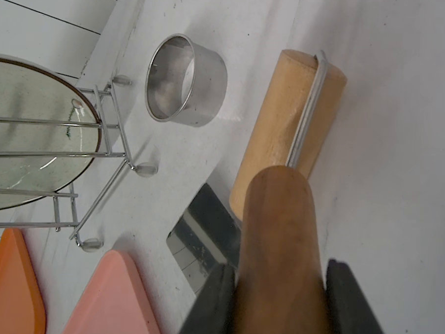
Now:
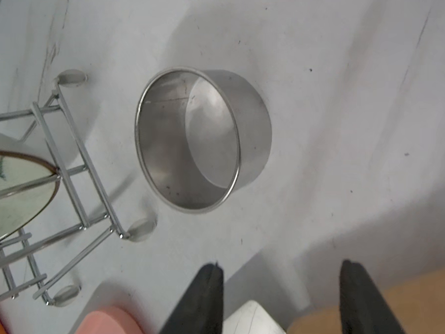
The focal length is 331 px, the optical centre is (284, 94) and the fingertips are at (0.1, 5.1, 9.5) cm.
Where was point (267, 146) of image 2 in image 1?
[223, 87]
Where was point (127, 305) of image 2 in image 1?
[132, 245]
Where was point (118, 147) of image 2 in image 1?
[142, 122]
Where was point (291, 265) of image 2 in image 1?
[233, 167]
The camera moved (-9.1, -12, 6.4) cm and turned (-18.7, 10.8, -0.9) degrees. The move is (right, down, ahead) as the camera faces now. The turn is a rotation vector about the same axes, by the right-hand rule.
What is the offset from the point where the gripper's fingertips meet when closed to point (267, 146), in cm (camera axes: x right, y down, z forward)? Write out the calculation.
In image 1: (223, 87)
Lens distortion: small
Corrected for the turn = (223, 87) rotated by (18.7, -10.8, 0.9) degrees = (149, -32)
Parallax in y = -32 − 146 = -178 px
Pixels from centre = -32 − 94 = -126 px
Depth = (focal length × move down − pixels from centre × move ahead) ÷ parallax = (331 × (-12) − (-126) × 6.4) ÷ (-178) = (-3972 − (-806.4)) ÷ (-178) = -3165.6 ÷ (-178) = 17.8 cm
Right of the camera ≈ -0.9 cm
Down from the camera ≈ 2.6 cm
From the fingertips = (right, down, depth) − fingertips = (-0.9, 2.6, 17.8) − (0.1, 5.1, 9.5) = (-1.0, -2.5, 8.3) cm
If I closed now, would that point be between the fingertips? no
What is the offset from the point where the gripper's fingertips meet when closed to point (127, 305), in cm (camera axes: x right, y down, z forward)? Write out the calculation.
In image 1: (132, 245)
Lens distortion: small
Corrected for the turn = (132, 245) rotated by (18.7, -10.8, 0.9) degrees = (65, 134)
Parallax in y = 134 − 305 = -171 px
Pixels from centre = 134 − 94 = 40 px
Depth = (focal length × move down − pixels from centre × move ahead) ÷ parallax = (331 × (-12) − 40 × 6.4) ÷ (-171) = (-3972 − 256) ÷ (-171) = -4228 ÷ (-171) = 24.7 cm
Right of the camera ≈ -11.7 cm
Down from the camera ≈ 14.7 cm
From the fingertips = (right, down, depth) − fingertips = (-11.7, 14.7, 24.7) − (0.1, 5.1, 9.5) = (-11.8, 9.6, 15.2) cm
If I closed now, would that point be between the fingertips? no
